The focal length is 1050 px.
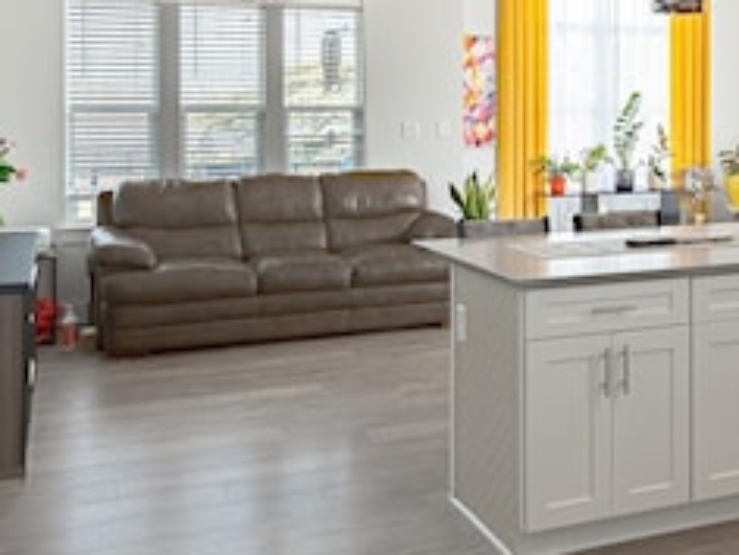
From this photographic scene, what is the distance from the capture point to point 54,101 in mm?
7291

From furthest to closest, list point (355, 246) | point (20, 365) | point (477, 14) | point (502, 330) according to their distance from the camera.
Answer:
point (477, 14) > point (355, 246) > point (20, 365) > point (502, 330)

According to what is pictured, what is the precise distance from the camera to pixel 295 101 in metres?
7.80

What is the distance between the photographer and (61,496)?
416 cm

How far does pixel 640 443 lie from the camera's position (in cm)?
341

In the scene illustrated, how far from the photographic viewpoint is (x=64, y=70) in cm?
730

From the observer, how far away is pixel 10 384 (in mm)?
4310

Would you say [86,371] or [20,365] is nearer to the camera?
[20,365]

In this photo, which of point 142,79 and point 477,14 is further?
point 477,14

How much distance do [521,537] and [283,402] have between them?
2.14 metres

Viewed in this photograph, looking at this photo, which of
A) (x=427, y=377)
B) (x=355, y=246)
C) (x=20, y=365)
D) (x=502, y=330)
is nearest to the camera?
(x=502, y=330)

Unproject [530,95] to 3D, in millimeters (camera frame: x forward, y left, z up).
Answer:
(9427, -1491, 1677)

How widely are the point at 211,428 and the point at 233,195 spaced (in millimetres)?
2615

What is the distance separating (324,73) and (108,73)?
1525mm

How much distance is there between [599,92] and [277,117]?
3590 millimetres

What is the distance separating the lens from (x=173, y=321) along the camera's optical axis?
638 cm

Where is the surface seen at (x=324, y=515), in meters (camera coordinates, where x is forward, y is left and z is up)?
(3.85, 0.14, -0.82)

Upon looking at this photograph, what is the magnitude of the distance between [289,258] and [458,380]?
10.1ft

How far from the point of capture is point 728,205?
27.1 ft

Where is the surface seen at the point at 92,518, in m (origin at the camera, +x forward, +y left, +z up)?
(3.93, 0.95, -0.83)

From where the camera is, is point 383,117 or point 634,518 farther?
point 383,117

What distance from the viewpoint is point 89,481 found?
431 cm

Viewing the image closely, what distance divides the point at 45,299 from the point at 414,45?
10.6 ft
